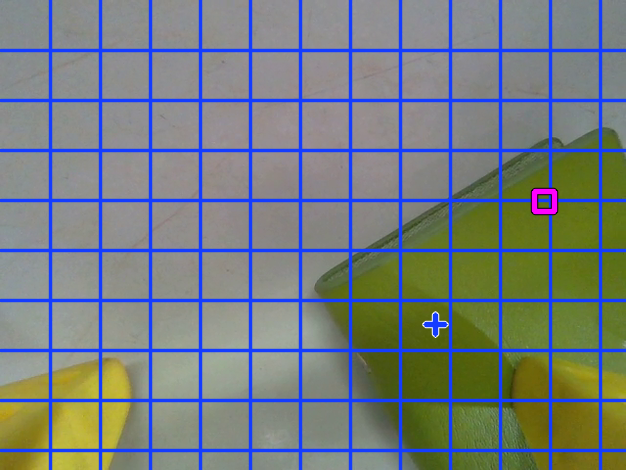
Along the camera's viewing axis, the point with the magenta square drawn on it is 8.6 cm out.
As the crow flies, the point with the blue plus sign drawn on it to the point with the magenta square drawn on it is 3.7 cm.
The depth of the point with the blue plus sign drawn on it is 8.7 cm.
